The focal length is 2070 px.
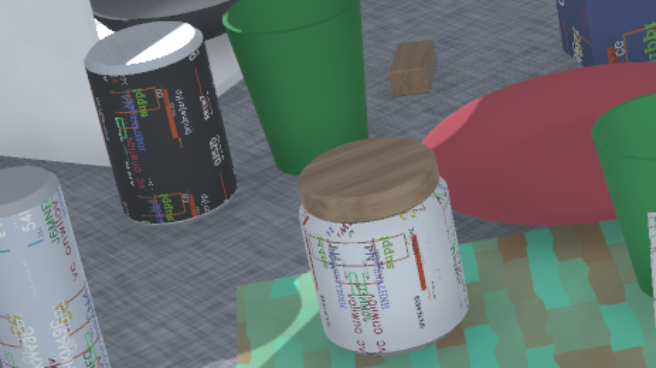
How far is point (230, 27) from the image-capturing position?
127.3 centimetres

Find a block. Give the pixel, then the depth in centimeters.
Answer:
[413,68], 138.1 centimeters

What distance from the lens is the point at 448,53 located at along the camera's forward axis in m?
1.44

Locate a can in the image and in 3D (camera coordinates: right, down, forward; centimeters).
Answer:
(162, 123), at (-9.9, -3.6, 124.2)

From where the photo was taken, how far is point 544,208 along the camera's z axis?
1.18m

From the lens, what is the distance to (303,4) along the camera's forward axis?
132.7 centimetres

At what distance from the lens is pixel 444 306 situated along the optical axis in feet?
3.53

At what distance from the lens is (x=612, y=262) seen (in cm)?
112.7
